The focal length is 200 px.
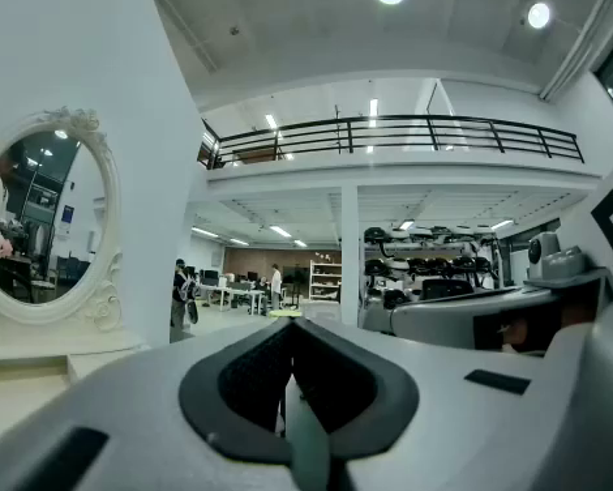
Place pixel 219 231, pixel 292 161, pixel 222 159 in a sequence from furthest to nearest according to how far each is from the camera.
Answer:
1. pixel 219 231
2. pixel 222 159
3. pixel 292 161

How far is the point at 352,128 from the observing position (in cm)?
287.0

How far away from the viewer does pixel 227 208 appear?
393.4 centimetres

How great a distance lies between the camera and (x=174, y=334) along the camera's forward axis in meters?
2.792

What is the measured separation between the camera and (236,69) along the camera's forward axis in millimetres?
3032

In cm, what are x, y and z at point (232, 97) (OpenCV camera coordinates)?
(-155.1, -316.2, 332.6)

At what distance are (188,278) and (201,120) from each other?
9.903 feet

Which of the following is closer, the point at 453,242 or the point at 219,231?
the point at 453,242

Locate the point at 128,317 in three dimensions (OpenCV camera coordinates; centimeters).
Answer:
(-71.9, 32.5, 61.7)

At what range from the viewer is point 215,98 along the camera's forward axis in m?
3.357

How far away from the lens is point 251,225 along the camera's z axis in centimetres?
496.7

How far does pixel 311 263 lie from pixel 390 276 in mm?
4058

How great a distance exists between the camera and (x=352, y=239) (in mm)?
2492

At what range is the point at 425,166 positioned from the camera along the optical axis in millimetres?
2361

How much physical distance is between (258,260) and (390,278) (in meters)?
4.503

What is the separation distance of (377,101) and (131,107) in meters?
5.078

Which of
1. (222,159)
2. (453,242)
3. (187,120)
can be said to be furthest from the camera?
(222,159)

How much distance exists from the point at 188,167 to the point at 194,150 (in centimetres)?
13.1

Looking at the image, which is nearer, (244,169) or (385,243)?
(385,243)

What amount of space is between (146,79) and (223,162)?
2969 millimetres

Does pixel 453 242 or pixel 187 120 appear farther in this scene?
pixel 453 242

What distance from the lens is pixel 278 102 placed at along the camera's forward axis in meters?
3.955

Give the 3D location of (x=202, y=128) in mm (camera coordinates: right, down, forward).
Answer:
(-660, -740, 1019)
